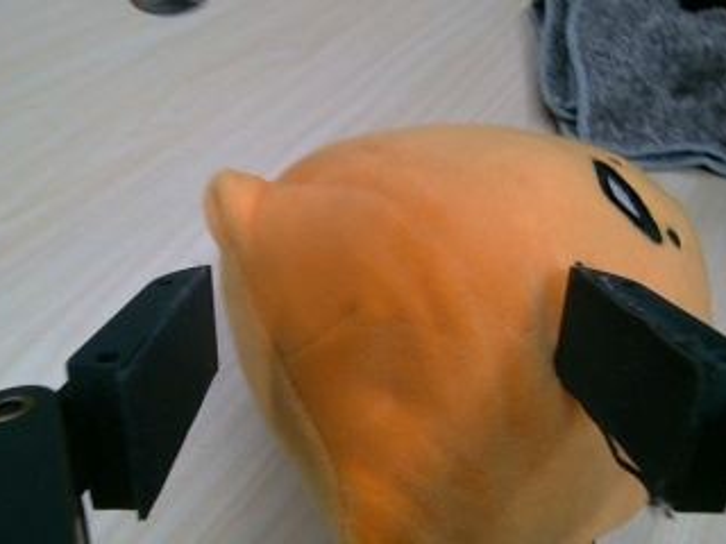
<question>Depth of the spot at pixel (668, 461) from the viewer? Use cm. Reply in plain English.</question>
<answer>The distance between the lens and the spot at pixel (668, 461) is 7.0 cm.</answer>
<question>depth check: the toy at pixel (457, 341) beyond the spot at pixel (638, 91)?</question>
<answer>no</answer>
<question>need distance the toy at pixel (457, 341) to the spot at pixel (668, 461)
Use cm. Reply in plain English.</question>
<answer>The distance separating the toy at pixel (457, 341) and the spot at pixel (668, 461) is roughly 3.7 cm.</answer>
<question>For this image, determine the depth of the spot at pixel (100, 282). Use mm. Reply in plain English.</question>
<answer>From the lens, the spot at pixel (100, 282) is about 203 mm away.</answer>
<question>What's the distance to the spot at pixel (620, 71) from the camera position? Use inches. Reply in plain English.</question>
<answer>Along the camera's viewing axis, the spot at pixel (620, 71) is 10.8 in out.</answer>
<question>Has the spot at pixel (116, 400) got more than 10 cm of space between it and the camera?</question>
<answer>no</answer>
